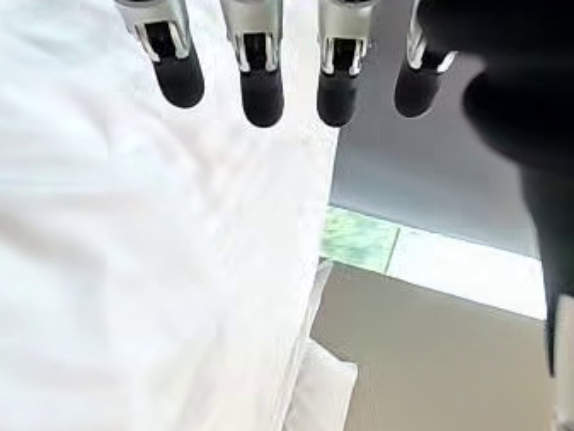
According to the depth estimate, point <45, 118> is 29.7 centimeters from the camera.
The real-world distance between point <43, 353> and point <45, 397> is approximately 1.9 centimeters.
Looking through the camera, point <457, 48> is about 6.3 centimeters away.
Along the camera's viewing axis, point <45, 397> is 23.8 centimeters out.
